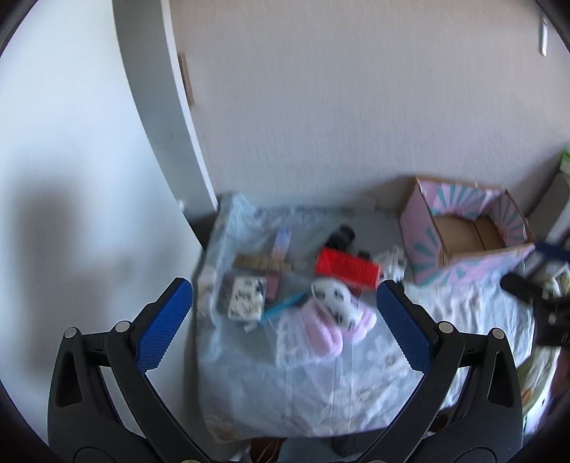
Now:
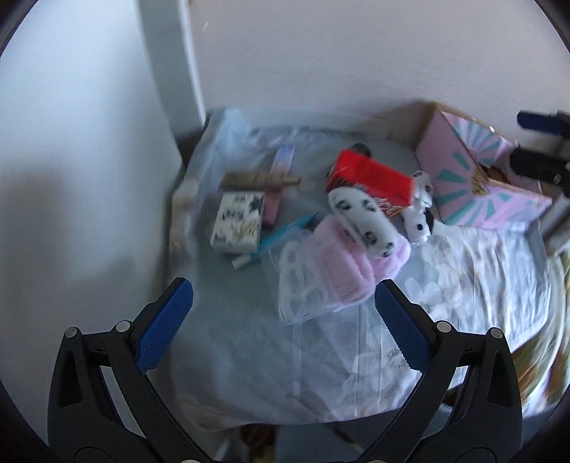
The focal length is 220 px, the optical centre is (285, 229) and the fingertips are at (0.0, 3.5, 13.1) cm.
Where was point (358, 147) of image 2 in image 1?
[343, 230]
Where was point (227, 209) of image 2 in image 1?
[239, 291]
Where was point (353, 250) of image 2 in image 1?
[327, 323]
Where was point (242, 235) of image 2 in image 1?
[250, 312]
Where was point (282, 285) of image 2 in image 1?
[278, 345]
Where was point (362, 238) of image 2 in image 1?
[333, 316]
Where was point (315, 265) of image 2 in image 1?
[300, 333]
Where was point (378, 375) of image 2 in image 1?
[348, 406]
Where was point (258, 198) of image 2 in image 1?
[261, 283]
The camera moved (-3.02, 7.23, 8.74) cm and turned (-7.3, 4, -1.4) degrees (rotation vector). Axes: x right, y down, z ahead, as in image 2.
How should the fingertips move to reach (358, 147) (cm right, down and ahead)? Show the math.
Same point in image 1: (343, 230)
Lens distortion: too large to triangulate
Estimated depth ≈ 29.5 cm
Right of the camera ≈ 10.8 cm
Down from the camera ≈ -12.1 cm
From the fingertips = (right, down, depth) − fingertips = (10.8, -12.1, 29.5) − (0.0, 3.5, 13.1) = (10.8, -15.6, 16.4) cm
Would closing now pinch that exact spot? no
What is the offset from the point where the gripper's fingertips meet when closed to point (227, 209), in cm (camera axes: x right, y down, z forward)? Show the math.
Same point in image 1: (239, 291)
Lens distortion: small
With the camera's turn undone = (239, 291) rotated by (7.3, -4, 1.4) degrees = (223, 261)
Parallax in y = 261 − 209 = 52 px
Pixels from centre = 261 − 229 = 32 px
Depth = (focal length × move down − pixels from centre × move ahead) / parallax = (220 × 7.23 − 32 × 8.74) / 52 = (1590.6 − 279.68) / 52 = 1310.92 / 52 = 25.2 cm
Right of the camera ≈ -6.8 cm
Down from the camera ≈ -2.3 cm
From the fingertips = (right, down, depth) − fingertips = (-6.8, -2.3, 25.2) − (0.0, 3.5, 13.1) = (-6.8, -5.8, 12.1) cm
Would closing now pinch that exact spot? no
